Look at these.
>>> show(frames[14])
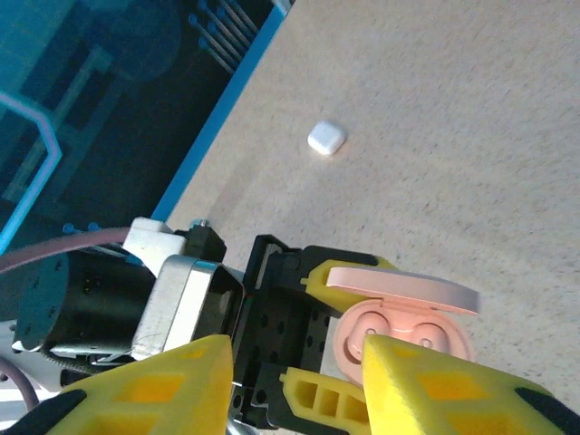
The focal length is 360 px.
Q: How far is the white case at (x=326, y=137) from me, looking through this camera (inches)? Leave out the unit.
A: 21.2
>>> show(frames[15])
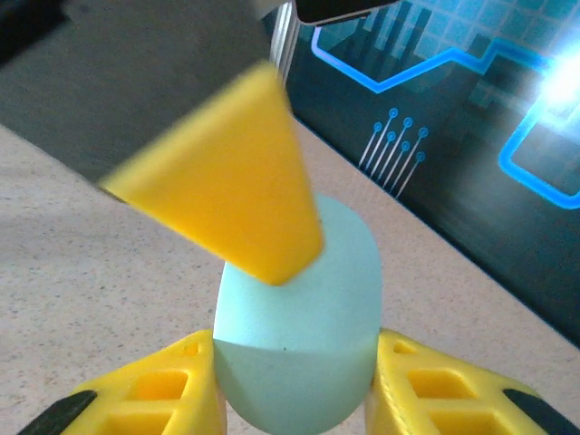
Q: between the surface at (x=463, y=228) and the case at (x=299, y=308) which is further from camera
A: surface at (x=463, y=228)
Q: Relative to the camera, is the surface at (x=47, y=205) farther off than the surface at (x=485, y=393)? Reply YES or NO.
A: YES
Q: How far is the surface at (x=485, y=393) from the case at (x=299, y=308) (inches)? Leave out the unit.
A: 1.6
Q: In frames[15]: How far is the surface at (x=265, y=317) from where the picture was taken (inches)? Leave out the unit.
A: 3.3
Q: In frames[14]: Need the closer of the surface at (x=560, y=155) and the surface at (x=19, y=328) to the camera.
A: surface at (x=19, y=328)
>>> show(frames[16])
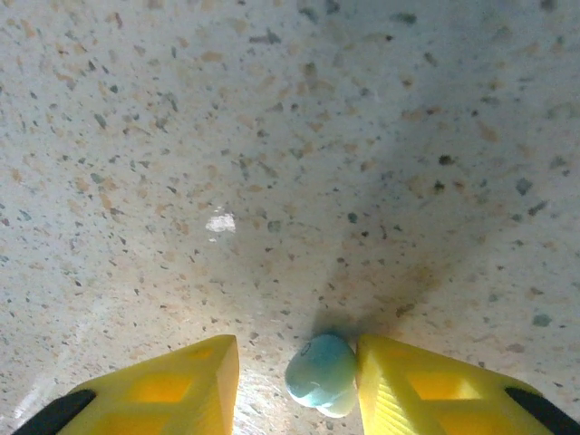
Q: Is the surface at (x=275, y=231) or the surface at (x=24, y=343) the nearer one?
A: surface at (x=275, y=231)
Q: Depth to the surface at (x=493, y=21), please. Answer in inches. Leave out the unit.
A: 2.0
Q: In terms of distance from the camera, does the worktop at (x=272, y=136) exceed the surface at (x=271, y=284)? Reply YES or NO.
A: NO
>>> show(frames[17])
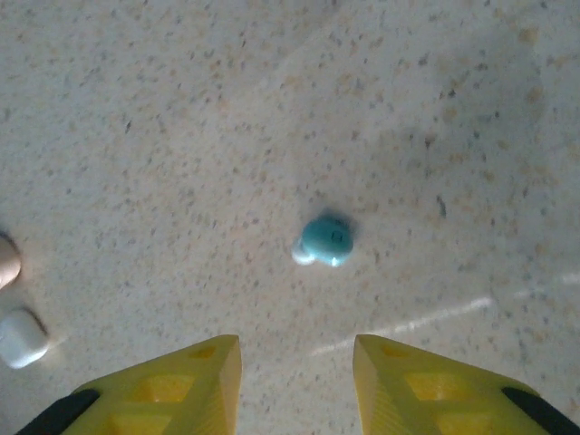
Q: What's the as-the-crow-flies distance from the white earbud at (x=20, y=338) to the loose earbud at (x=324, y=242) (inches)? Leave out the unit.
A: 11.3
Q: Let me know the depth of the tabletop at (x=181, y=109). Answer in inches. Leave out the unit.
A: 6.3
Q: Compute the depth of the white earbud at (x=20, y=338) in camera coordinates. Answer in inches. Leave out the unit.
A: 11.1
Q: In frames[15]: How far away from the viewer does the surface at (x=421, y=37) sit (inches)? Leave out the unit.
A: 23.5
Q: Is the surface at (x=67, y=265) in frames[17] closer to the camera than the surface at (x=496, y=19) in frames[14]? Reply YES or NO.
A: YES
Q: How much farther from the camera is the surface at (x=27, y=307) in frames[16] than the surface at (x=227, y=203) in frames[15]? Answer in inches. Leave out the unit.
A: 2.6
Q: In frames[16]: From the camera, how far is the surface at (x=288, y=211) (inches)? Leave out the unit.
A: 3.0
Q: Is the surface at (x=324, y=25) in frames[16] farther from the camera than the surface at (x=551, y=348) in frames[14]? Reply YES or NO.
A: NO
